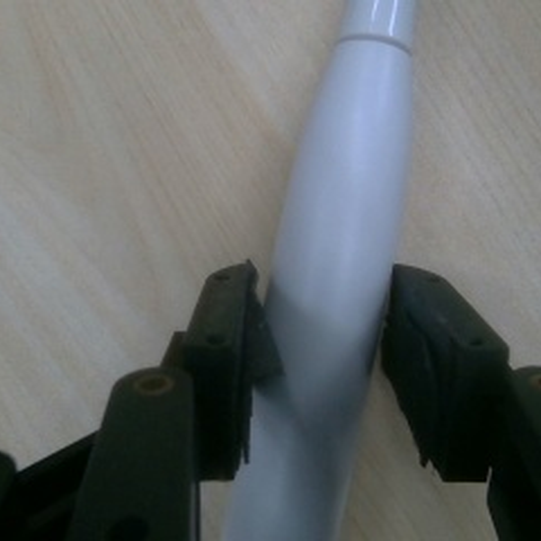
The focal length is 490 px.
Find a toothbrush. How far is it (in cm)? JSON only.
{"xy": [339, 233], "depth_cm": 8.7}
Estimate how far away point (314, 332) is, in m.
0.088
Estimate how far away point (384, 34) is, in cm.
8.8
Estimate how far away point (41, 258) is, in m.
0.125
